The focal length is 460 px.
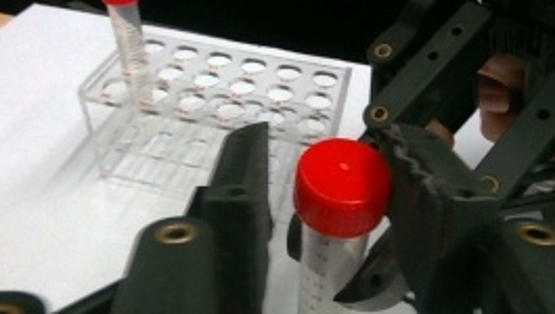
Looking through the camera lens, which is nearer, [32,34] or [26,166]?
[26,166]

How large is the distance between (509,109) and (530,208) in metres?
0.074

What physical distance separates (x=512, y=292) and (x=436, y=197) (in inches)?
0.68

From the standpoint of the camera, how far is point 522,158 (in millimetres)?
111

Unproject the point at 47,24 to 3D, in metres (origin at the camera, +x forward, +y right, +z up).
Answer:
(0.457, -0.232, 0.134)

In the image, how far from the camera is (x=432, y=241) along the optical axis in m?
0.073

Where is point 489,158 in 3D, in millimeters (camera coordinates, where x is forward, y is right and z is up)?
(115, 54, 0)

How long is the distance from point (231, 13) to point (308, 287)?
946 mm

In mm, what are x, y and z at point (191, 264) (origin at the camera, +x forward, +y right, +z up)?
(63, -12, -15)

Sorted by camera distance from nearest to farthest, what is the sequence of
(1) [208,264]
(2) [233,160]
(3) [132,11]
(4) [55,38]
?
1. (1) [208,264]
2. (2) [233,160]
3. (3) [132,11]
4. (4) [55,38]

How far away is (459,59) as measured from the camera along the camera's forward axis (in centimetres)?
13.7

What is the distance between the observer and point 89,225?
0.287 m

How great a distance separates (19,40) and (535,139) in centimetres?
45.9

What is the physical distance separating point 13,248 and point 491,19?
27.6cm

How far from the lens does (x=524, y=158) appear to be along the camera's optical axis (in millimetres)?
111

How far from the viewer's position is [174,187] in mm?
310

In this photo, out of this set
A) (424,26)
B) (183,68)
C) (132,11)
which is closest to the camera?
(424,26)

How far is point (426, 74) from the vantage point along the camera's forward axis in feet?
0.445

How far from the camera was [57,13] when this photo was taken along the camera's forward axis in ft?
1.554

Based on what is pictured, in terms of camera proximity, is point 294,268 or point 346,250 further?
point 294,268

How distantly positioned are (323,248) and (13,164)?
0.289 meters

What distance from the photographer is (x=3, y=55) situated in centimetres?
41.5

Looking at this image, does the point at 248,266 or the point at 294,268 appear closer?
the point at 248,266
